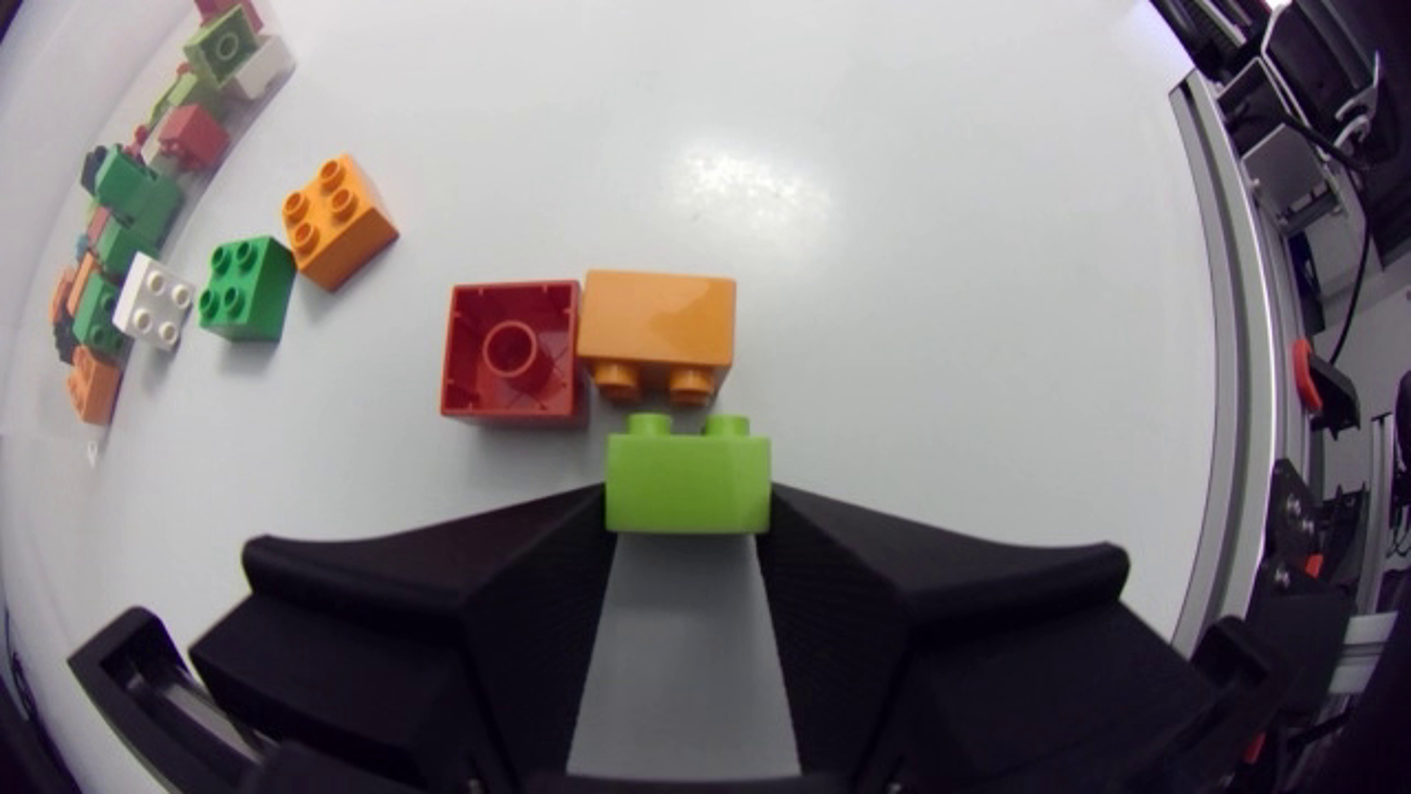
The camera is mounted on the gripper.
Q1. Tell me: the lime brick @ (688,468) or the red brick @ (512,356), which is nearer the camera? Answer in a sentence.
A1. Of the lime brick @ (688,468) and the red brick @ (512,356), nearest the camera position is the lime brick.

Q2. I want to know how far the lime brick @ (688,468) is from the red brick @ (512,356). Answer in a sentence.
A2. A string stretched from the lime brick @ (688,468) to the red brick @ (512,356) would measure 5.2 cm.

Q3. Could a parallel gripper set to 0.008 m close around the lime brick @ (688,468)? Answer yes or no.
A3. no

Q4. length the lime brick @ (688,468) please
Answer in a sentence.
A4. At full length, the lime brick @ (688,468) measures close to 3.2 cm.

